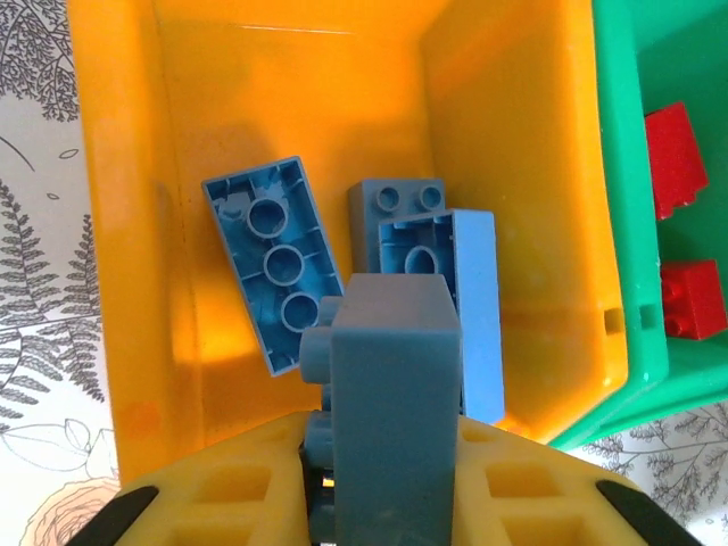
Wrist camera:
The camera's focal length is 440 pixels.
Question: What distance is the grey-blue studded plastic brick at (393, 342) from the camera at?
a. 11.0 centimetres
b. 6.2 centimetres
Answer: b

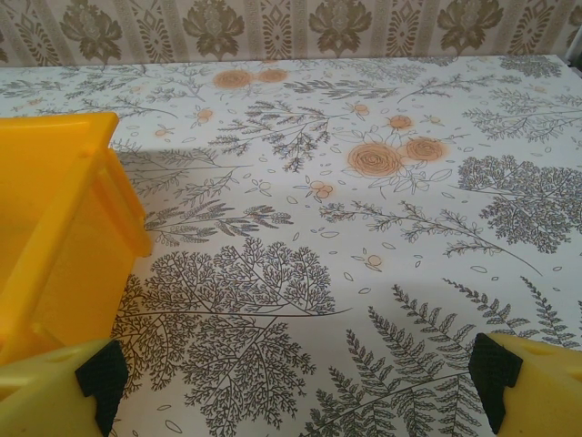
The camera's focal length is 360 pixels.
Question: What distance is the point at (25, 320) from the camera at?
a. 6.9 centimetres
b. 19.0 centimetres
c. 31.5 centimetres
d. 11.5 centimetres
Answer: d

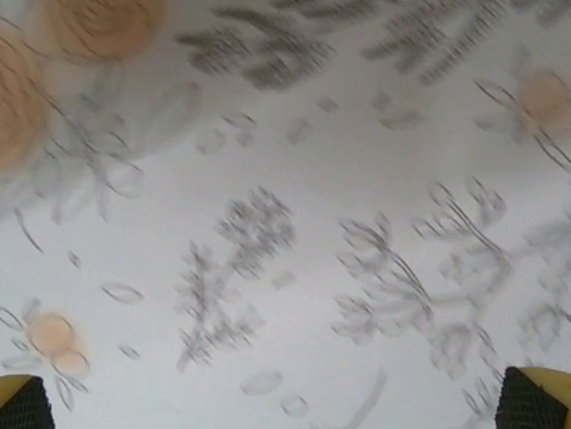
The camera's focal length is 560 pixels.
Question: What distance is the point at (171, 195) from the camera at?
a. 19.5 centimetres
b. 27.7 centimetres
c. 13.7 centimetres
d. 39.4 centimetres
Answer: c

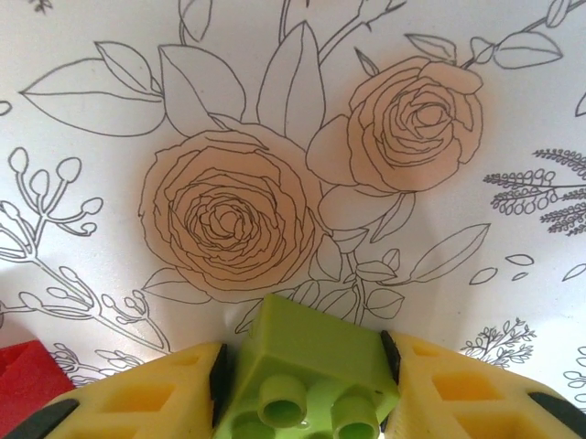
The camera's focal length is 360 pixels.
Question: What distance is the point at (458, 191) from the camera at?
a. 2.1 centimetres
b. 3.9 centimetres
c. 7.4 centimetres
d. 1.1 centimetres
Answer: c

